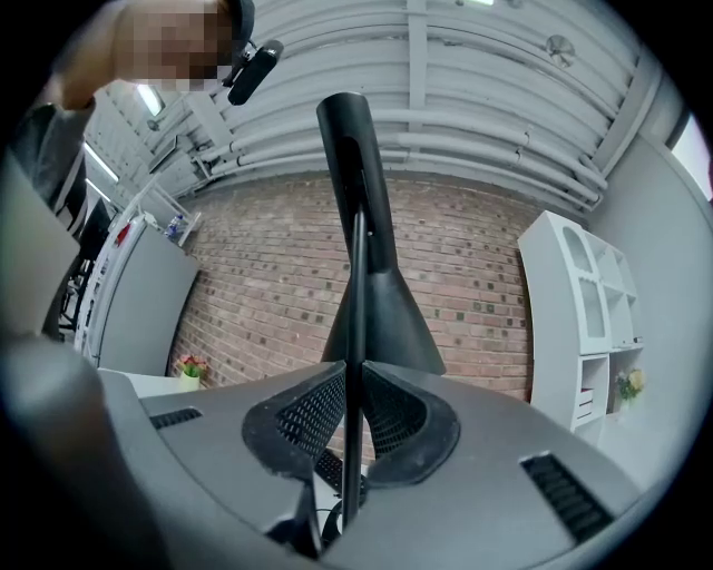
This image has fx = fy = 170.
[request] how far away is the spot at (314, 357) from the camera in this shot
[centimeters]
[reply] It's roughly 71.1 cm from the lens.
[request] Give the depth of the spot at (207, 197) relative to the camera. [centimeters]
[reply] 156.1 cm, roughly.
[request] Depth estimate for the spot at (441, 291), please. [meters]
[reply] Its depth is about 0.756 m.
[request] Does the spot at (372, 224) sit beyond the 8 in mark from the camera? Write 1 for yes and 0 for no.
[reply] 0
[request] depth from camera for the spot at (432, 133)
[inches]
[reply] The spot at (432, 133) sits about 35.3 in away.
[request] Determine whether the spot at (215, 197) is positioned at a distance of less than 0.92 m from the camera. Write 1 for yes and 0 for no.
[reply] 0
